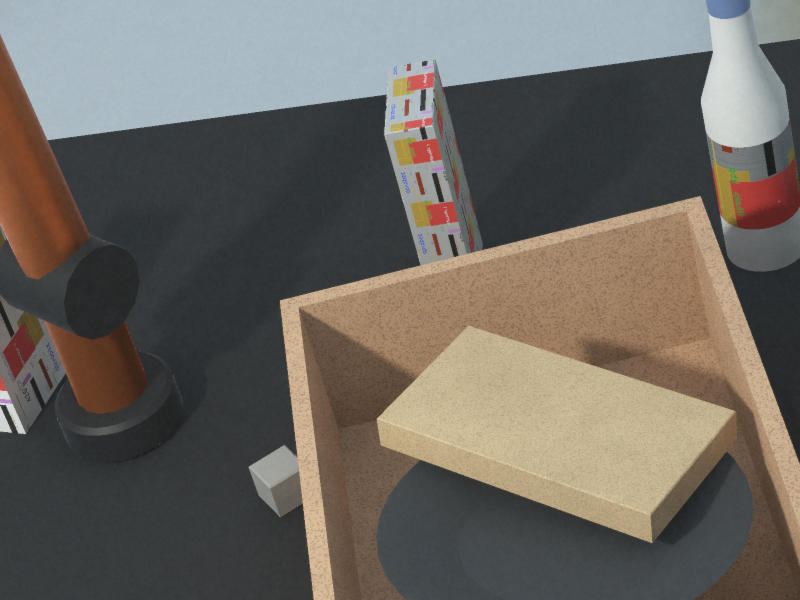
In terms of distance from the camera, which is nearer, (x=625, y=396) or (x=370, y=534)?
(x=625, y=396)

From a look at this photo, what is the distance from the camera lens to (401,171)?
5.443 ft

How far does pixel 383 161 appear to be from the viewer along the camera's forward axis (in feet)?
6.307

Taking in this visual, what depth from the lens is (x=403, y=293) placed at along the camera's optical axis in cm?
160.3

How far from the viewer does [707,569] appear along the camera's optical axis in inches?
53.58

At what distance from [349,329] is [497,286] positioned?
10.8 centimetres

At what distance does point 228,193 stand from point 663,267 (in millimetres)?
464

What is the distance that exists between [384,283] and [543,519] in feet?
0.778

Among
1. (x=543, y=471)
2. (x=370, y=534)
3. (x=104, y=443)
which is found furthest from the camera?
(x=104, y=443)

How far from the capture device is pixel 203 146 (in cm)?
199.9

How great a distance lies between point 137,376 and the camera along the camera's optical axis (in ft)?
5.561

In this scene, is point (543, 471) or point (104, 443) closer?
point (543, 471)

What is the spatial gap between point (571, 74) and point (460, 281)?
1.351ft

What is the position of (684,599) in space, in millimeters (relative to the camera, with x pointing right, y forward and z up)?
(164, 1337, -173)

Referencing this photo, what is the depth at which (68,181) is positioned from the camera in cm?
200.4

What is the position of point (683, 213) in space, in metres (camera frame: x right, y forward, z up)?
(0.194, 1.588, 0.059)

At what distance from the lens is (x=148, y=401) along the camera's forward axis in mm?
1694
